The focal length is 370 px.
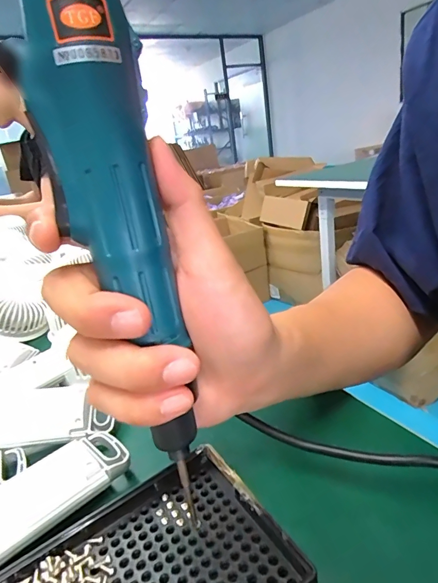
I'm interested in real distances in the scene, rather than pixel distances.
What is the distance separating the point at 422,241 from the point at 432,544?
0.188 meters

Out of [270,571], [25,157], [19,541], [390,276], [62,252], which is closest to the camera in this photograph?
[270,571]

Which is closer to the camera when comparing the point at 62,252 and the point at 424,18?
the point at 424,18

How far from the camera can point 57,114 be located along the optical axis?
0.136 meters

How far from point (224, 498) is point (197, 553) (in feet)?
0.098

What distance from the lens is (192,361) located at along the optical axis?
0.500ft

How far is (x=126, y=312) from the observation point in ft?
0.468

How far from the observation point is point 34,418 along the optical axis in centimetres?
26.9

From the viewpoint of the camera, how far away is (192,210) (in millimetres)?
159

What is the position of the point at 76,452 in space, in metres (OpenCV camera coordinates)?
(-0.088, 0.097, 0.237)

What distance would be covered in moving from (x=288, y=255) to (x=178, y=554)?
163.0cm

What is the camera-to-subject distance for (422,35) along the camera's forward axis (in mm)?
233

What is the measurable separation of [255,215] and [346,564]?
2.055 meters

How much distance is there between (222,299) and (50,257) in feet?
1.690

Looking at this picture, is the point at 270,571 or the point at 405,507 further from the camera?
the point at 405,507

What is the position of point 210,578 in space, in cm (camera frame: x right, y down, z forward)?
(-0.4, 12.4, 17.3)

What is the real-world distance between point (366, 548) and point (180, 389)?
0.127 metres

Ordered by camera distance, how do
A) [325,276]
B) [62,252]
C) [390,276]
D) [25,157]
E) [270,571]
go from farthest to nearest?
[325,276], [25,157], [62,252], [390,276], [270,571]

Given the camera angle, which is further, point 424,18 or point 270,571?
point 424,18

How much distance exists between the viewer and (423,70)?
0.238 metres

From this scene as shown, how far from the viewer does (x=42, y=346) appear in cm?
45.0

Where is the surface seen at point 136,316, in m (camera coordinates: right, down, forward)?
(-0.032, 0.009, 0.144)

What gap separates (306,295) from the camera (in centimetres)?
178.6
